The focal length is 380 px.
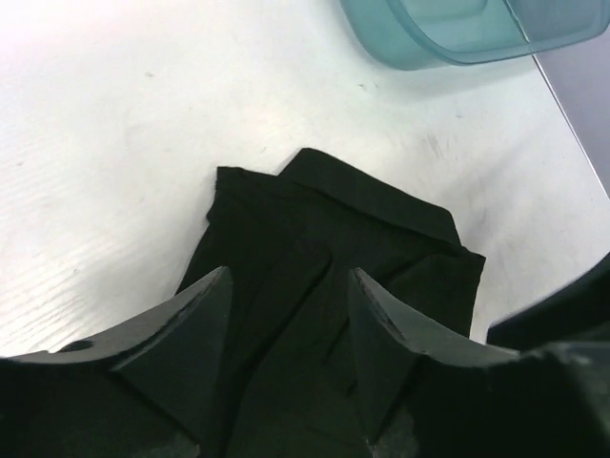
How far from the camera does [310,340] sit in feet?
0.885

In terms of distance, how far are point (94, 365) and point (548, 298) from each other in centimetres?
25.8

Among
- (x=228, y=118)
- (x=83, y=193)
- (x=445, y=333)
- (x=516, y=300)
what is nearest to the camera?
(x=445, y=333)

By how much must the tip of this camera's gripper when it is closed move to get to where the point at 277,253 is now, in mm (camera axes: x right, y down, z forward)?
(-13, -3, 118)

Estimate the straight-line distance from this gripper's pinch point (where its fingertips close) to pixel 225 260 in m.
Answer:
0.112

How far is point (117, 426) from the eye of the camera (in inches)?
2.39

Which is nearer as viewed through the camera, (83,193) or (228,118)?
(83,193)

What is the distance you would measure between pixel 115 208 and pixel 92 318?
68 mm

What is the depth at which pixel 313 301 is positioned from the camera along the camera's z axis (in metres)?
0.273

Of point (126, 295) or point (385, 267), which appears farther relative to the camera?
point (385, 267)

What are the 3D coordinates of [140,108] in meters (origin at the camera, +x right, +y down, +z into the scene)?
(-0.110, -0.085, 0.253)

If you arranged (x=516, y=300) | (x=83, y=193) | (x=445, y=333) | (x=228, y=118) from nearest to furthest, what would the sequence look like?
(x=445, y=333), (x=83, y=193), (x=228, y=118), (x=516, y=300)

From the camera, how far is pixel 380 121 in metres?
0.343

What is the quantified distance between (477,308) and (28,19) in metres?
0.414

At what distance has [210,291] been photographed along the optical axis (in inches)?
4.54

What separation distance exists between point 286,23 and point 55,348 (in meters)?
0.294

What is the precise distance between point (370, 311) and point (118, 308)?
18.6 centimetres

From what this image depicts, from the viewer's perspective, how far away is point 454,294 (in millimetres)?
331

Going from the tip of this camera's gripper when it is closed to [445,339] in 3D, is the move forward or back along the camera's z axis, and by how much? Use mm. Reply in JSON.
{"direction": "back", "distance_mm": 69}

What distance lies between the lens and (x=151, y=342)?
0.253ft

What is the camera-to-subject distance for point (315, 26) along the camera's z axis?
328 millimetres

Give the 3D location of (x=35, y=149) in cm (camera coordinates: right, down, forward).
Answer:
(-16.1, -5.0, 22.2)

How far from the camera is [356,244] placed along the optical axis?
296mm

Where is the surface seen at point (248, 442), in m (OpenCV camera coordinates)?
(-0.035, 0.135, 0.240)

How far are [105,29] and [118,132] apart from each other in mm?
74

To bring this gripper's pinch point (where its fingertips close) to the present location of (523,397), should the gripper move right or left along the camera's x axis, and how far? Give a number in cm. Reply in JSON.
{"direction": "right", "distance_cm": 2.6}
